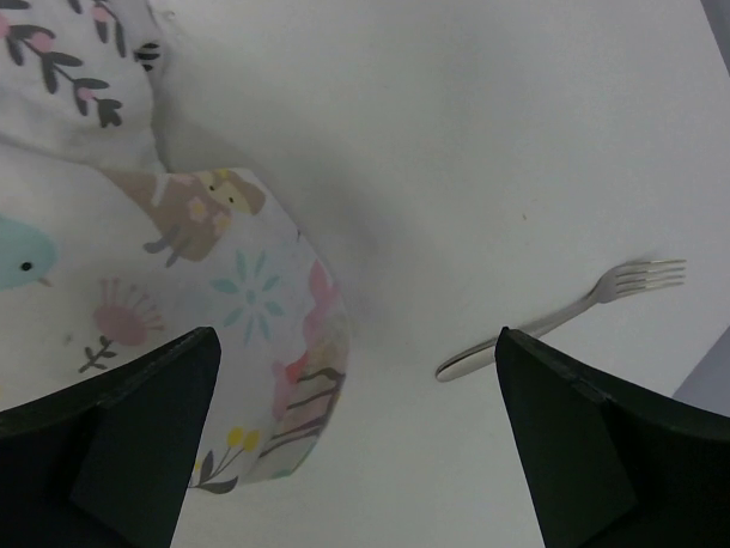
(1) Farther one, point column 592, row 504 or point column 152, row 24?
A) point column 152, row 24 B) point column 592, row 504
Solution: A
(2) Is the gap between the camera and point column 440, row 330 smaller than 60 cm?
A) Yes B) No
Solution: A
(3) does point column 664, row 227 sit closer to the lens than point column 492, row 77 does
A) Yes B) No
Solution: B
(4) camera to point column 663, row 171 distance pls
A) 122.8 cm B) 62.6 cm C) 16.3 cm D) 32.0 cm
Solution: D
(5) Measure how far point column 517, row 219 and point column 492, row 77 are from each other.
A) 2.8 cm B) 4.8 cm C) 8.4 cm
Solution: C
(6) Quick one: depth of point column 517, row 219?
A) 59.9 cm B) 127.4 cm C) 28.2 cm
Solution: C
